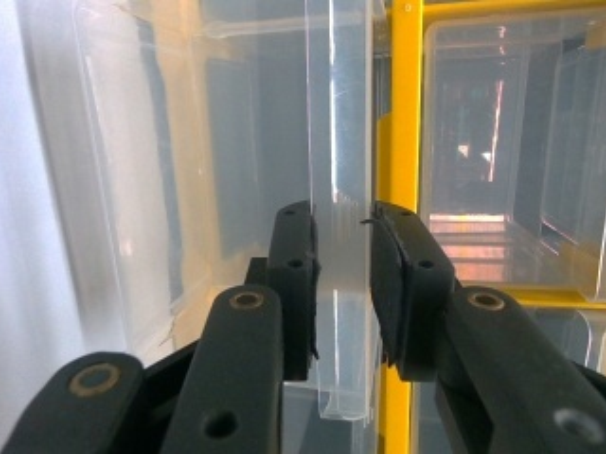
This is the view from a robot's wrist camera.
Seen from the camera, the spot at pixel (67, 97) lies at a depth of 5.7 inches.
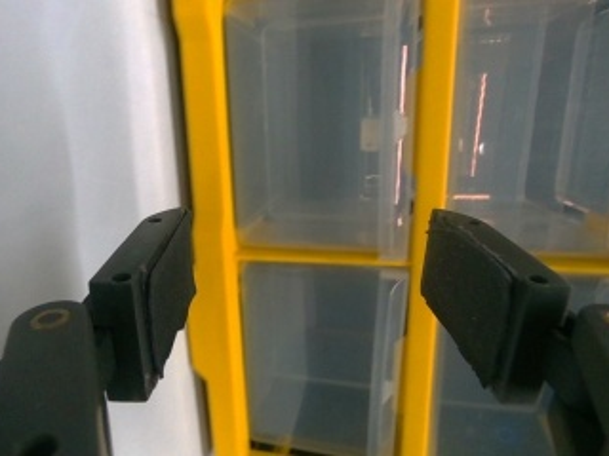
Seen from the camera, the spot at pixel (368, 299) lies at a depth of 7.7 inches.
